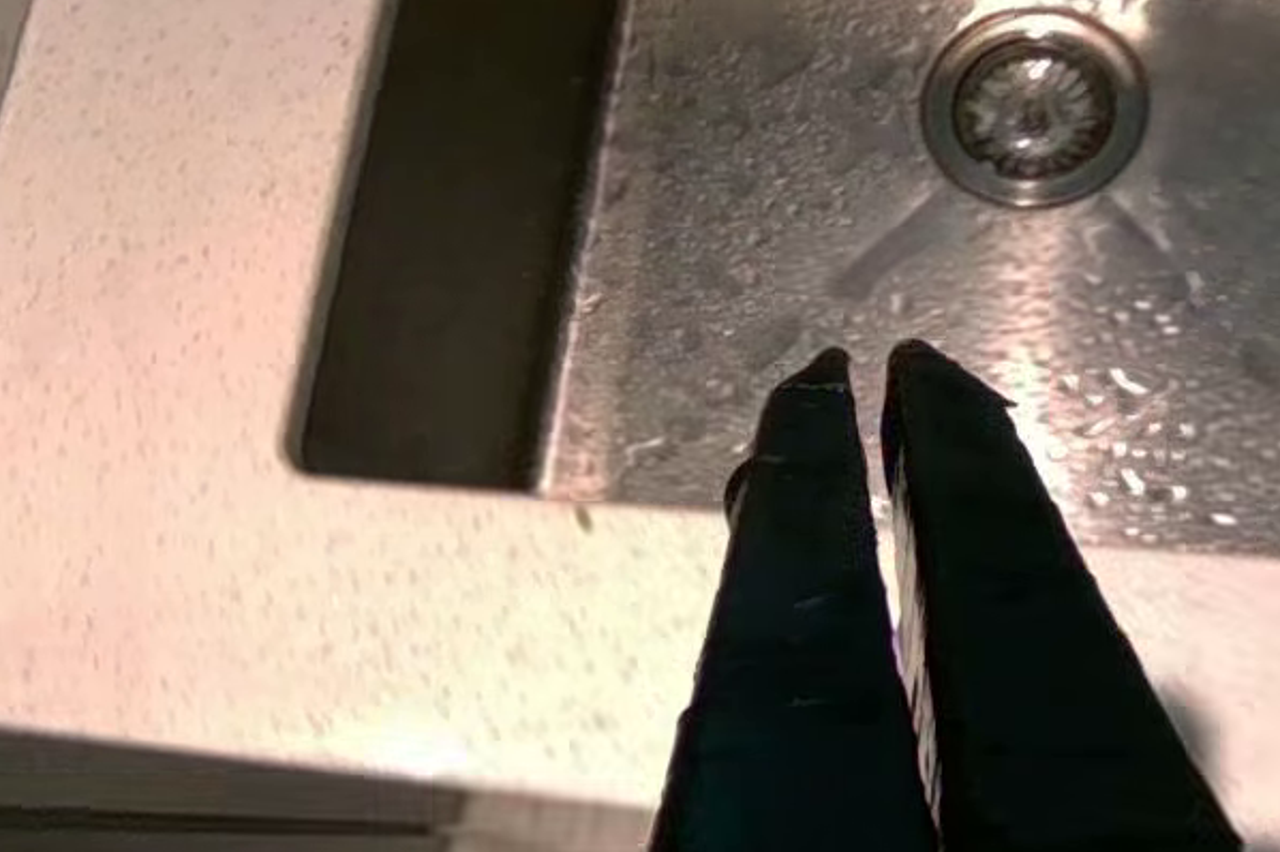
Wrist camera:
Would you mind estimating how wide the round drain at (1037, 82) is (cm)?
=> Approx. 11.3 cm
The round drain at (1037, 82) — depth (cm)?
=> Approx. 70.5 cm
